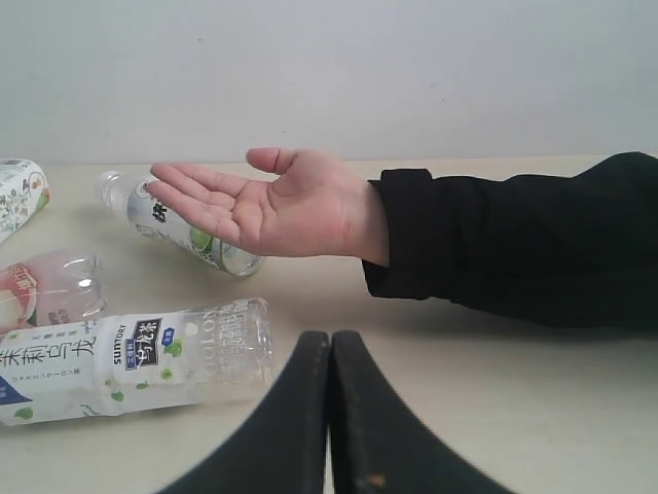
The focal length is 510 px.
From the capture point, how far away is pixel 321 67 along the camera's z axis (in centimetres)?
62.8

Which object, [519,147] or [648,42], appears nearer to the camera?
[648,42]

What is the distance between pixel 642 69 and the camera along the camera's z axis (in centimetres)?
59.9

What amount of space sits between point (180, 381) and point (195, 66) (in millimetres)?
447

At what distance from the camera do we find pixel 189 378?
0.316 meters

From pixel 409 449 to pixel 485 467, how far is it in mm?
271

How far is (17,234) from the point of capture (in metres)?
0.566

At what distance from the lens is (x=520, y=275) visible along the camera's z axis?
1.046 feet

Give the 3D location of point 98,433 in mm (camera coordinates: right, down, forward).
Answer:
(-150, 135, 336)

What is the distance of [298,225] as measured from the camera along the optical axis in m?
0.316

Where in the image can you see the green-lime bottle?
(191, 230)

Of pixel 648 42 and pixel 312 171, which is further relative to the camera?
pixel 648 42

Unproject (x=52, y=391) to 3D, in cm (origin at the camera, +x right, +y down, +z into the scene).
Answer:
(-16.7, 10.0, 31.2)

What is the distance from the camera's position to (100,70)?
0.654 metres

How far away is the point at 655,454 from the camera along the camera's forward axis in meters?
0.305

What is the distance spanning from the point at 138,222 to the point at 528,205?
1.210 feet

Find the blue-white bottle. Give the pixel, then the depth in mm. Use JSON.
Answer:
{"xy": [123, 355], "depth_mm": 315}

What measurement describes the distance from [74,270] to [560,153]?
0.588 metres
